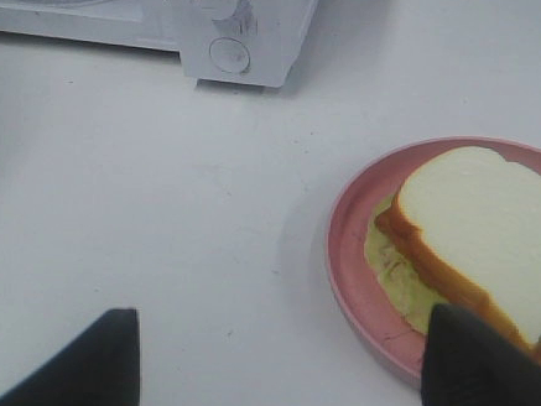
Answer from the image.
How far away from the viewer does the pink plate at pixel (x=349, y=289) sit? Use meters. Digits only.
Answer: 0.408
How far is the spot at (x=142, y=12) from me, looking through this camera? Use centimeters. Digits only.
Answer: 51.8
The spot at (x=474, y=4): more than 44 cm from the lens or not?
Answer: Yep
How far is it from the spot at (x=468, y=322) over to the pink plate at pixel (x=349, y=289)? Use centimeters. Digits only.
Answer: 30.3
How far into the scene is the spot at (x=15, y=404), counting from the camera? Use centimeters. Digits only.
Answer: 8.3
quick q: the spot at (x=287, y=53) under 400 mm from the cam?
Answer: Nope
